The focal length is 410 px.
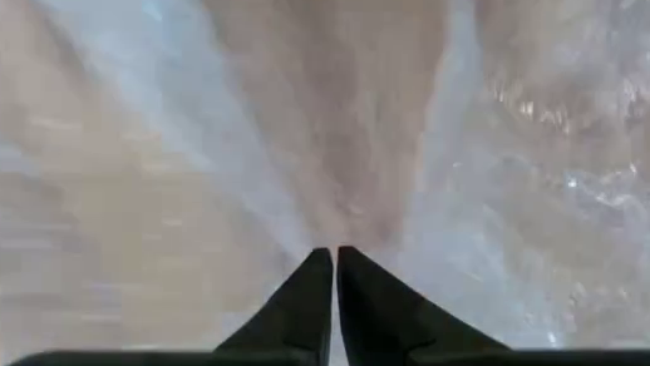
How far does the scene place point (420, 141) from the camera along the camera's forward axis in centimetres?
17.0

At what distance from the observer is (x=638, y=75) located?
0.619ft

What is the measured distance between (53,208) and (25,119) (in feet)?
0.108

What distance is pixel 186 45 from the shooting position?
148mm

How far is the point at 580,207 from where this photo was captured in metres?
0.188

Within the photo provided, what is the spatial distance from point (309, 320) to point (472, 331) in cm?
2.6

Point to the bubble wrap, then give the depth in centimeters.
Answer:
(339, 209), 16.5 centimeters

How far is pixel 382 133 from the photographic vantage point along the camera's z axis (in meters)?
0.166

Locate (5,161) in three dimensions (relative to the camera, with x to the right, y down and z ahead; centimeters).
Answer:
(-11.4, -0.8, 13.9)

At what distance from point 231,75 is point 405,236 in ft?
0.313

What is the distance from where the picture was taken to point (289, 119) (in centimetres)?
15.8

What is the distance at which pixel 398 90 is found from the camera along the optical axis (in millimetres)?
166

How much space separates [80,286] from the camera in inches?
5.84

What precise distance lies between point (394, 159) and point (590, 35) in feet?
0.334

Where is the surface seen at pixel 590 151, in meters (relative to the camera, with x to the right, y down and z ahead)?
(0.118, -0.014, 0.187)
